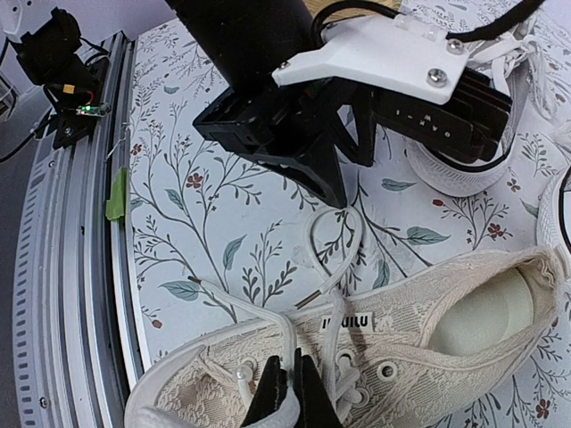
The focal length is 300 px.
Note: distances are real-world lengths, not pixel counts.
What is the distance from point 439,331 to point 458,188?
0.106m

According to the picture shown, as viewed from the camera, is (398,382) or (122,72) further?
(122,72)

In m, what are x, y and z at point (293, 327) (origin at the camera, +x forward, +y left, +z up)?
(0.132, -0.003, -0.053)

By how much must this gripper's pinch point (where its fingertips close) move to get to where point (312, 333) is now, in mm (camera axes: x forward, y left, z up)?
(36, -10, -2)

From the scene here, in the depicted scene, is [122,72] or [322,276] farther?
[122,72]

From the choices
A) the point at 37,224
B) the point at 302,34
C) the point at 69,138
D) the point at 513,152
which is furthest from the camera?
the point at 69,138

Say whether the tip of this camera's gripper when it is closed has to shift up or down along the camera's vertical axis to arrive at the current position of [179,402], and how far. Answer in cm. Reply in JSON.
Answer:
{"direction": "down", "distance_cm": 4.4}

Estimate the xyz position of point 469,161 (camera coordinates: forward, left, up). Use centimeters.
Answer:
(10.0, -6.9, 1.9)

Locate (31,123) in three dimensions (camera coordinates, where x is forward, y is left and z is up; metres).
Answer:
(0.375, 0.434, 0.150)

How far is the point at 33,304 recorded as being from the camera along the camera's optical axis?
8.47 inches

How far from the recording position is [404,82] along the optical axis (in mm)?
91

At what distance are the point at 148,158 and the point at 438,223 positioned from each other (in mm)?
262

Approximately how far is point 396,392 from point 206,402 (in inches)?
3.79

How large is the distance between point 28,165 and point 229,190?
333mm

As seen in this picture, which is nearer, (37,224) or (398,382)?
(398,382)

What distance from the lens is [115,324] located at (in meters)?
0.217

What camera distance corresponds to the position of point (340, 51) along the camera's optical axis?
0.106 metres

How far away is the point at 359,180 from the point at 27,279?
0.338 m

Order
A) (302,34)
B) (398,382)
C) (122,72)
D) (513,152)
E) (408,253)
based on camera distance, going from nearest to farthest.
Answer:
1. (398,382)
2. (302,34)
3. (408,253)
4. (513,152)
5. (122,72)

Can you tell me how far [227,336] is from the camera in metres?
0.142

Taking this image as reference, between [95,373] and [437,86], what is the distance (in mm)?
277

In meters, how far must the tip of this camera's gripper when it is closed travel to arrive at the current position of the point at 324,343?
0.030

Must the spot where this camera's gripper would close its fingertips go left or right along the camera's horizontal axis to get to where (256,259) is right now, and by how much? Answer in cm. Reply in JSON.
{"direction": "left", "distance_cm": 2.2}

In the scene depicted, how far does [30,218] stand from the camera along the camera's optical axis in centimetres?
26.9

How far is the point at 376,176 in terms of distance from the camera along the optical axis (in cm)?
22.4

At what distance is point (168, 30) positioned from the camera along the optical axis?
41.9cm

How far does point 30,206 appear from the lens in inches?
10.96
